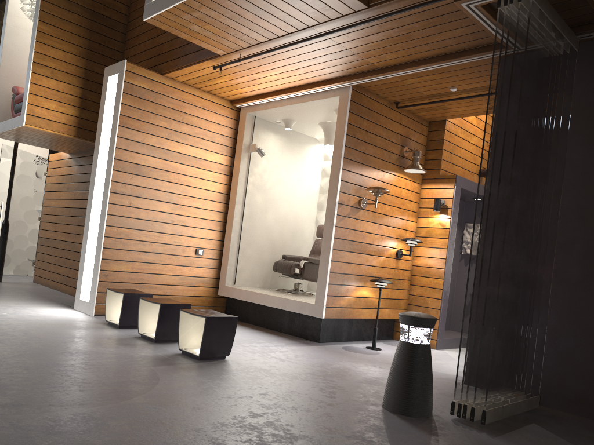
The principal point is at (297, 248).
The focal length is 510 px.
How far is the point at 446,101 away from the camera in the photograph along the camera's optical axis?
5.94 metres

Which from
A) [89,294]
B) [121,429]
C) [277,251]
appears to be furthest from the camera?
[277,251]

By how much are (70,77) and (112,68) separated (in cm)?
86

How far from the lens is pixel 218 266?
7301mm

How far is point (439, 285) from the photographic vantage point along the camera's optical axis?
6765mm

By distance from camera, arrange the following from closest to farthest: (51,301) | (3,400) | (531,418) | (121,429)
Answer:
(121,429)
(3,400)
(531,418)
(51,301)

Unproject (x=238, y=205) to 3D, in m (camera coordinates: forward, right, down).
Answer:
(7.24, -0.83, -0.60)

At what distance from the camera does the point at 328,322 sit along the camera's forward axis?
20.3 feet

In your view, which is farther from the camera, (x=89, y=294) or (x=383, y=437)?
(x=89, y=294)

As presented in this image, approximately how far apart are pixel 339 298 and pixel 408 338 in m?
2.49

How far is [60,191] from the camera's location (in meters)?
8.57

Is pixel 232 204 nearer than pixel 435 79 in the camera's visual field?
No

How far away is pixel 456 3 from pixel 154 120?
397 centimetres

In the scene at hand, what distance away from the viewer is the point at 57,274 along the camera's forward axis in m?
8.23

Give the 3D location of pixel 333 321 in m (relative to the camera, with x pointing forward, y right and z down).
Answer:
(6.26, 0.44, 0.90)

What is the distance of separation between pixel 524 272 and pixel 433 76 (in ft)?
8.78

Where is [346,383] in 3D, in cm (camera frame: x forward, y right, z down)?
(422, 40, 111)

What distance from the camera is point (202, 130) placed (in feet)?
22.8

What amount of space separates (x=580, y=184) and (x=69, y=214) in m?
7.09

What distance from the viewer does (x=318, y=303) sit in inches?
233

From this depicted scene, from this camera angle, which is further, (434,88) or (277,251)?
(277,251)

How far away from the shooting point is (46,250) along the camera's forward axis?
28.5ft

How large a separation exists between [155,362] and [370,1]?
3399 mm
